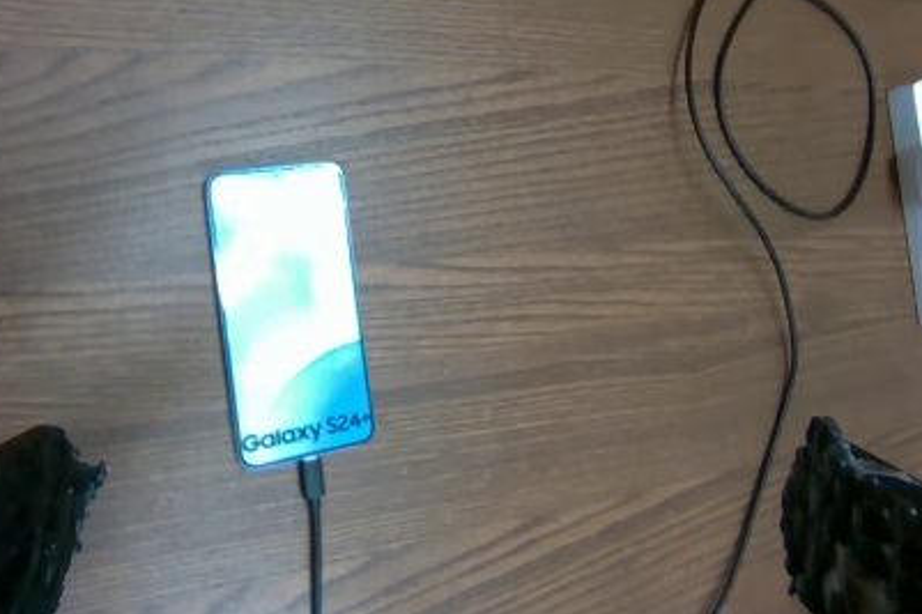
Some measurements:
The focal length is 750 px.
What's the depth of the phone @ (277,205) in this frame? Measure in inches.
16.1 inches
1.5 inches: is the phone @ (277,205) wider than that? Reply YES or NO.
YES
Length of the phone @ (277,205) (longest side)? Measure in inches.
6.2 inches
